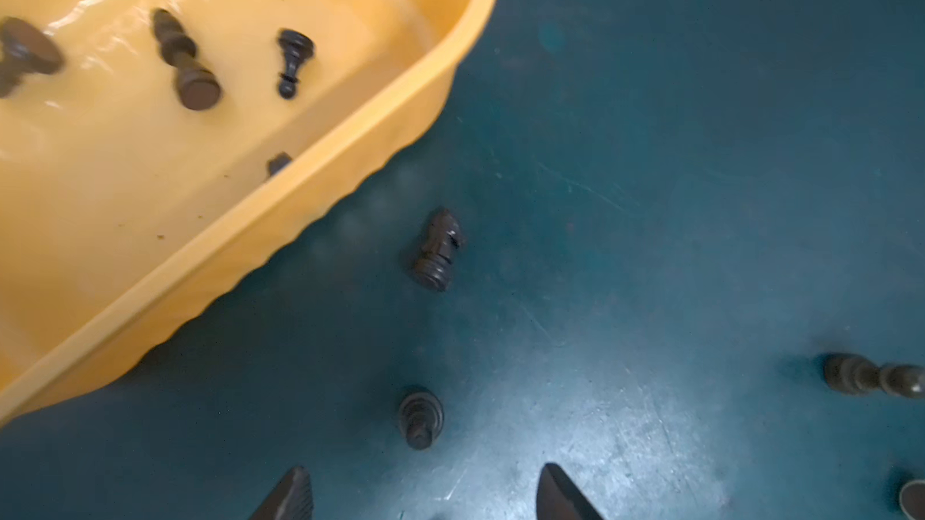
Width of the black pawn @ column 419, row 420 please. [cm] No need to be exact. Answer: 2cm
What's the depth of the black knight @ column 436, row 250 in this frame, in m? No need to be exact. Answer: 0.15m
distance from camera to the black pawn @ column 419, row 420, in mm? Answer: 146mm
